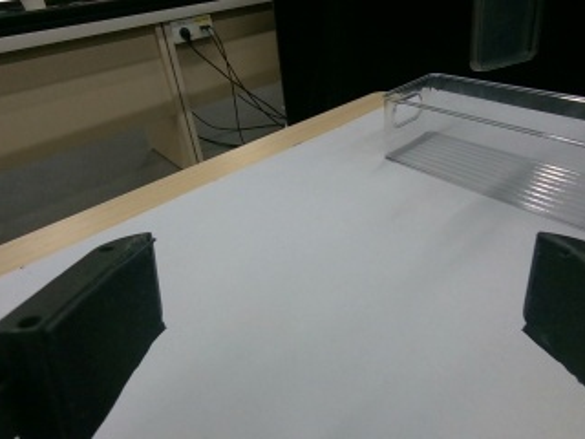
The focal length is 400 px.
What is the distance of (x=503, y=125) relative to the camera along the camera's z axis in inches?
13.23

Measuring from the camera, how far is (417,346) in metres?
0.25

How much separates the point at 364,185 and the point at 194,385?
0.849 ft

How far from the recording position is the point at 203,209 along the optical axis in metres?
0.41

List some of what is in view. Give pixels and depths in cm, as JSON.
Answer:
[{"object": "tray", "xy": [434, 86], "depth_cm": 44.8}]

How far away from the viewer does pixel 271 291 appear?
303 mm

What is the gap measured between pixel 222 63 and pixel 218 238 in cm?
150.1

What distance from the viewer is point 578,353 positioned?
81 mm

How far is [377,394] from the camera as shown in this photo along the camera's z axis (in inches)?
8.90

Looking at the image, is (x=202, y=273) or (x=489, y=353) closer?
(x=489, y=353)

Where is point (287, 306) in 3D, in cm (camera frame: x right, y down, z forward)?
(-0.3, 6.3, 28.9)

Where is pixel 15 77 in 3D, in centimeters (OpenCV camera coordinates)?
(-91.2, -46.8, 134.1)

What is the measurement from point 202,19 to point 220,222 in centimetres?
144.7

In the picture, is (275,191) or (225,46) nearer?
(275,191)

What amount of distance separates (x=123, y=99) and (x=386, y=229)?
148.8 centimetres

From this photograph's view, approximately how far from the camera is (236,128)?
6.607ft

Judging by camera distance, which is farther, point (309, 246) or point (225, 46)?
point (225, 46)

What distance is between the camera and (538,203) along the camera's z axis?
0.35 metres
